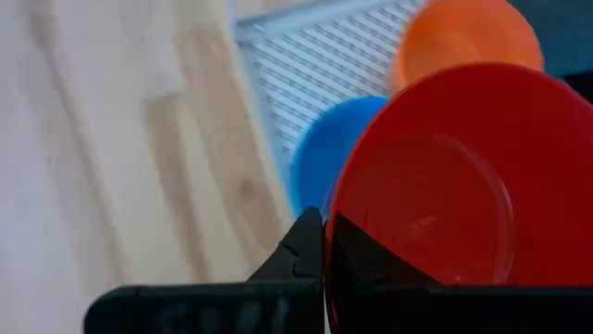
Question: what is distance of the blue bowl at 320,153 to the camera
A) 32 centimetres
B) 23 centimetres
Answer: B)

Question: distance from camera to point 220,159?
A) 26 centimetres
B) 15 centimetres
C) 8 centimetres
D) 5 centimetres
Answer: A)

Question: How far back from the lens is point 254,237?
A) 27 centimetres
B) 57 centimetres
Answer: A)

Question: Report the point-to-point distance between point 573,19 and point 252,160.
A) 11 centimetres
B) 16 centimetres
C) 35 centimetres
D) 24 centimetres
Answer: C)

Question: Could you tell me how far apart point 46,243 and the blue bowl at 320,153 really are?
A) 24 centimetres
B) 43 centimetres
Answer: A)

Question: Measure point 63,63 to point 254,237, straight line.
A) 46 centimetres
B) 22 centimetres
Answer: B)

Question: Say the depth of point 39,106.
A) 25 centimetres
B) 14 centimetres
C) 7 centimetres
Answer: A)

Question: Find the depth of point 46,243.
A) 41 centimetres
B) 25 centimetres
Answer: B)

